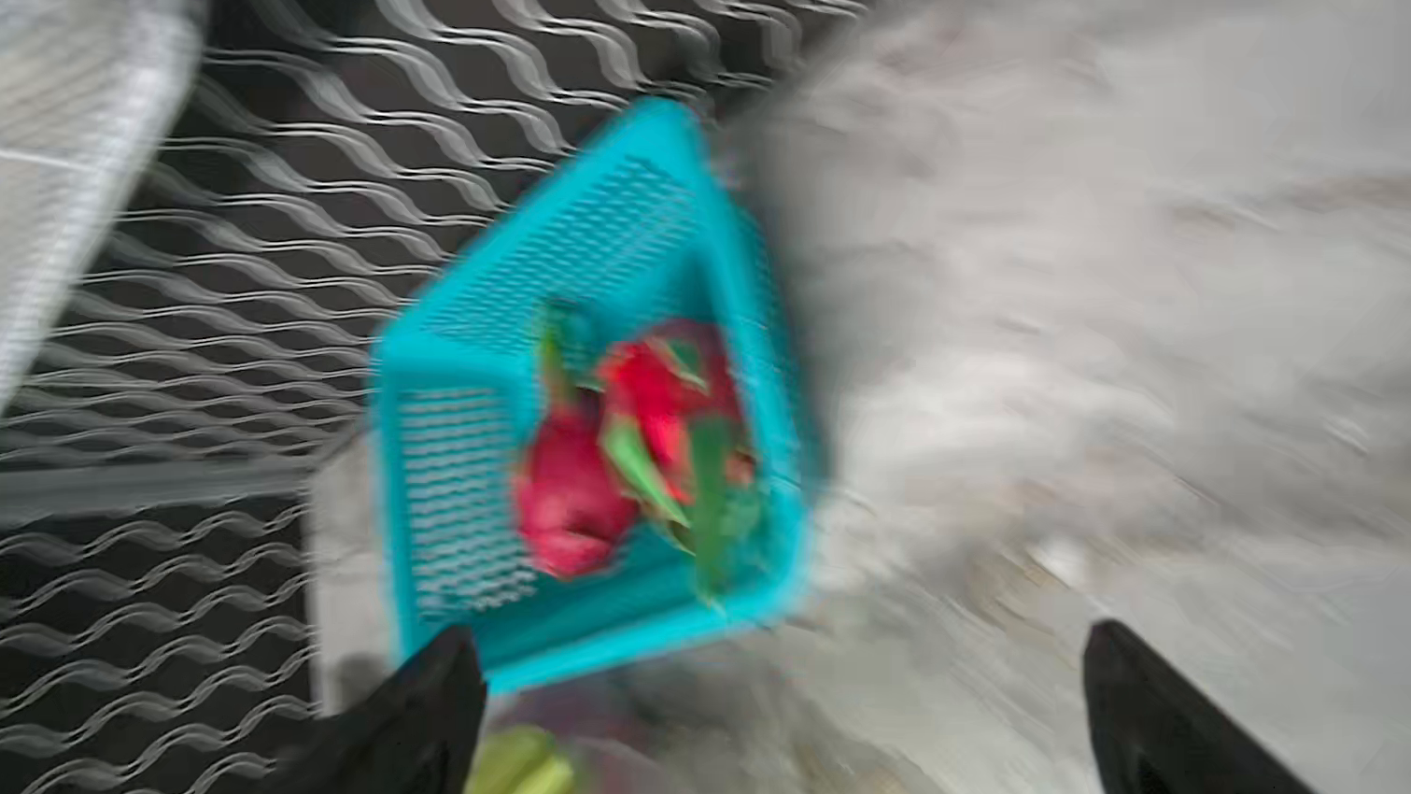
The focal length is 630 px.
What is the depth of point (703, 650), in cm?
42.6
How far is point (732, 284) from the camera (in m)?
0.322
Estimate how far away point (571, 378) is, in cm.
45.6
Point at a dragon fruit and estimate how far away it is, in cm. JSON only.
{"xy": [575, 511], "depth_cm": 40.3}
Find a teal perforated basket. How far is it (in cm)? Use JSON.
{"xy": [631, 242], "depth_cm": 45.9}
